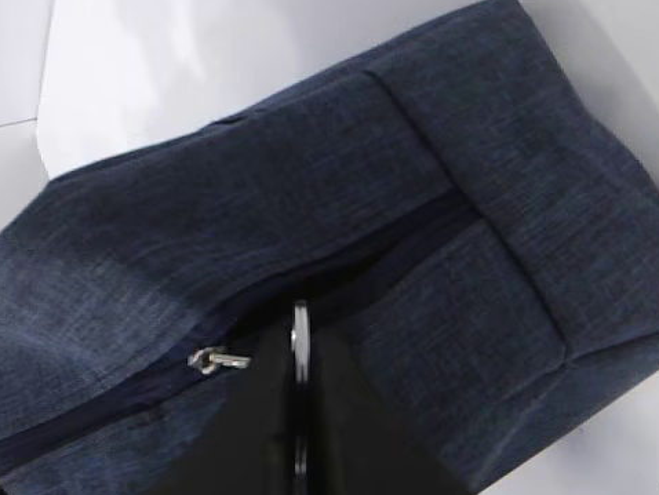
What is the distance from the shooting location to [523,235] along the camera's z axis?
16.5 cm

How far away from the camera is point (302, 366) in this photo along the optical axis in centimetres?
10.5

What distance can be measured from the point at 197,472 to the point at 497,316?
0.09 metres

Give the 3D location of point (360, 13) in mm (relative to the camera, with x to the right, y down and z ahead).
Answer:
(14, -105, 303)

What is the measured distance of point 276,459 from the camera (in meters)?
0.08

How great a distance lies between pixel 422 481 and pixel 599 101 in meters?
0.19

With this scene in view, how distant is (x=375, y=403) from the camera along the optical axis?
0.09 metres

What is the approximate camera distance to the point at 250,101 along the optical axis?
402 mm

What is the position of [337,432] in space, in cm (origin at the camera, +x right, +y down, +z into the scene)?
(0.1, 2.3, 8.5)

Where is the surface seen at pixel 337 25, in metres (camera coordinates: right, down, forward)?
(0.004, -0.105, 0.318)

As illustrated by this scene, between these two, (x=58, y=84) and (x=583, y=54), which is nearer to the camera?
(x=583, y=54)

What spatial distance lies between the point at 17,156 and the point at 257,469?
86.9cm

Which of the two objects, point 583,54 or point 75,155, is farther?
point 75,155

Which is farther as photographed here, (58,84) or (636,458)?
(58,84)

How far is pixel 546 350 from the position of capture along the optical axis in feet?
0.51

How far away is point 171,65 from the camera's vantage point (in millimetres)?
468

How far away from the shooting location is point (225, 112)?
430mm

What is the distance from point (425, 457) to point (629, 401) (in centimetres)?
20.9

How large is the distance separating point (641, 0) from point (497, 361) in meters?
0.13

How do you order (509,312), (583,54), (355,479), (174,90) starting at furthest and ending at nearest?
(174,90) → (583,54) → (509,312) → (355,479)

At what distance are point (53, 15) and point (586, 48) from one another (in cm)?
55.5

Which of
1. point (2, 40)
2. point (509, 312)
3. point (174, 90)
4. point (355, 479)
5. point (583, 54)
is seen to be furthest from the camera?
point (2, 40)

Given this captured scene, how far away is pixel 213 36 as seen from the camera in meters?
0.41
